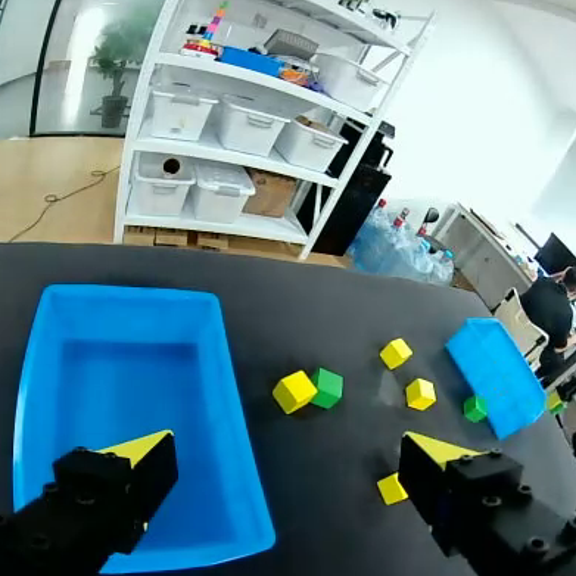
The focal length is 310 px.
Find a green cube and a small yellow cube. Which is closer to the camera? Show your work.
Green cube: pixel (329, 383), depth: about 33.5 cm
Small yellow cube: pixel (422, 394), depth: about 38.3 cm
Depths: 33.5 < 38.3
Closer to the camera: green cube
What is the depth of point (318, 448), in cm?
30.6
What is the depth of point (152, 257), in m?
0.388
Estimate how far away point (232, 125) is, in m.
1.154
